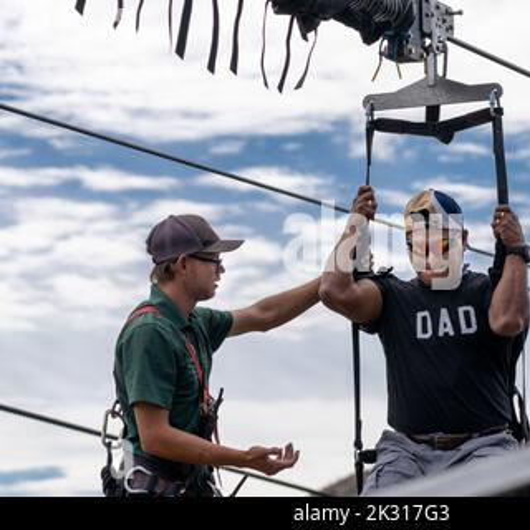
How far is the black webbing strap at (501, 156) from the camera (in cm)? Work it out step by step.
Edge pixels: (495, 107), (503, 205)
Actual span ≈ 39.5 cm
Span in pixels = √((503 − 495)² + (205 − 107)²) = 98 px
Focal length ≈ 2440 px
Depth = focal length × actual span / span in pixels = 2440 × 39.5 / 98 = 983.5 cm
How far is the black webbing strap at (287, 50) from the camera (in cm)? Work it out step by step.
Edge pixels: (293, 16), (280, 93)
Actual span ≈ 33.4 cm
Span in pixels = √((293 − 280)² + (93 − 16)²) = 78 px
Depth = focal length × actual span / span in pixels = 2440 × 33.4 / 78 = 1044.8 cm
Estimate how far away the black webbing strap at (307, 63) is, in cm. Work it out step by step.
Edge pixels: (318, 31), (297, 90)
Actual span ≈ 27.1 cm
Span in pixels = √((318 − 297)² + (90 − 31)²) = 63 px
Depth = focal length × actual span / span in pixels = 2440 × 27.1 / 63 = 1049.6 cm
